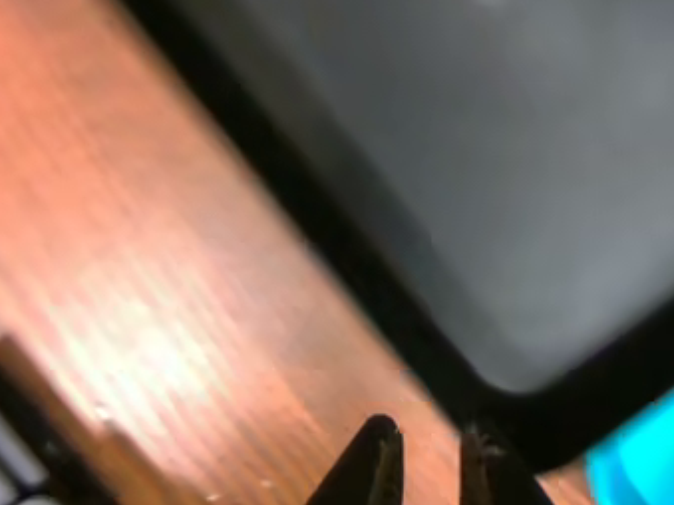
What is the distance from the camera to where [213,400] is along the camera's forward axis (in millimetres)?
249

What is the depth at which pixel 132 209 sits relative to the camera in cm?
24.0

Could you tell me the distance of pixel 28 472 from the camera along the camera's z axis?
242 mm

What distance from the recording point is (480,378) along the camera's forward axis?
0.764ft

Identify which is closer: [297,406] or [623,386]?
[623,386]

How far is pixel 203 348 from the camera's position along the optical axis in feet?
0.808

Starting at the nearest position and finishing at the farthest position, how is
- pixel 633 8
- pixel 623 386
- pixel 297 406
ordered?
pixel 633 8
pixel 623 386
pixel 297 406

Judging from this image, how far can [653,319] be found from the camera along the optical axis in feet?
0.717

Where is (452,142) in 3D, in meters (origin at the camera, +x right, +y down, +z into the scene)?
(0.040, -0.038, 0.218)

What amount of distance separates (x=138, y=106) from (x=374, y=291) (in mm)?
104

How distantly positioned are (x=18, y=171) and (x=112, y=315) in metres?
0.060

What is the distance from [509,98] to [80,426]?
0.198 metres

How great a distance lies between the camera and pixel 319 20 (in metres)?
0.217

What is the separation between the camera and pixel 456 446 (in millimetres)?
239

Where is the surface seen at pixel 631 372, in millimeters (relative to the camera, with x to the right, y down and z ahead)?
(106, 44, 222)

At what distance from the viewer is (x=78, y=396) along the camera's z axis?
257 millimetres

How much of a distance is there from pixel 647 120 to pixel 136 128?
0.176 metres

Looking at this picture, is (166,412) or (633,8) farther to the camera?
(166,412)

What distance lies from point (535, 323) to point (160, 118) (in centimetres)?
15.0

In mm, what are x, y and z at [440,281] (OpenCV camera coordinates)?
(37, 10, 228)

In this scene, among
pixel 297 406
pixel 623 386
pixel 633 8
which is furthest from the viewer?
pixel 297 406
